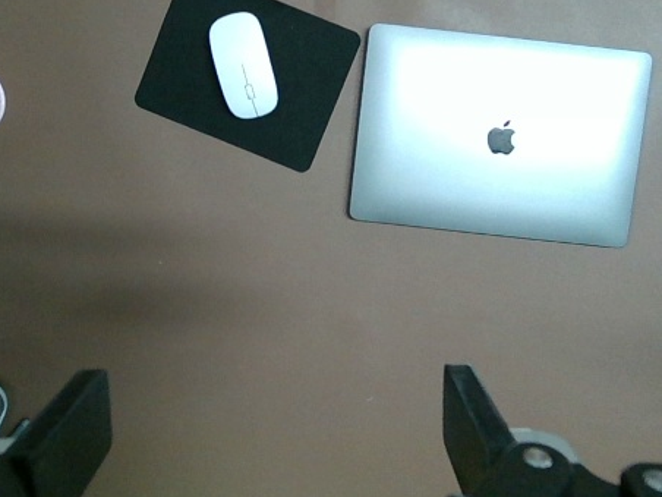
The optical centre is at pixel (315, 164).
so where's the laptop relative to the camera? x, y, z please, in inches, axes x right, y down, z forward. 7.4, -1.2, 23.9
